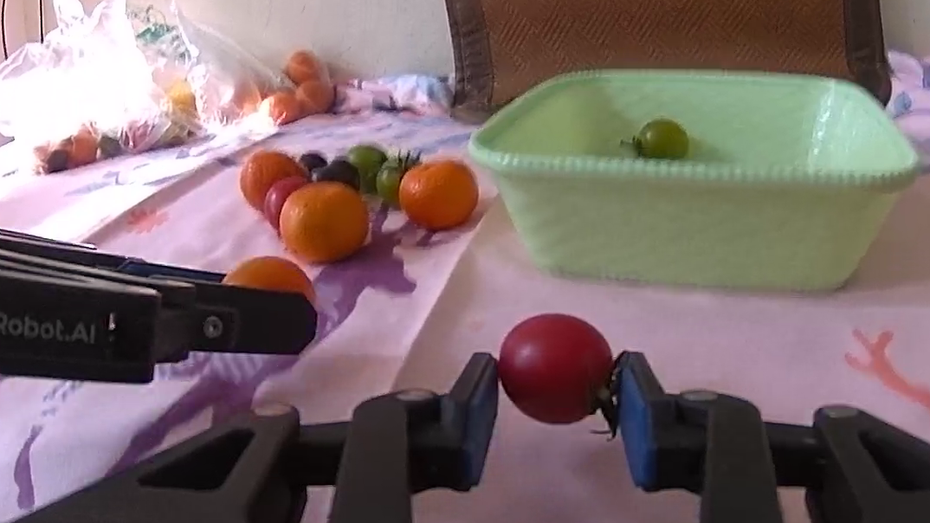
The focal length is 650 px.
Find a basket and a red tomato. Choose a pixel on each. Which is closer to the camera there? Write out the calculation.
Basket: pixel (708, 232), depth ~ 21.2 cm
Red tomato: pixel (557, 379), depth ~ 13.2 cm
Comparison: 13.2 < 21.2
Answer: red tomato
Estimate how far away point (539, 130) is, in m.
0.309
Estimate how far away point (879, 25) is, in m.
0.481
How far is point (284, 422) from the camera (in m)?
0.086
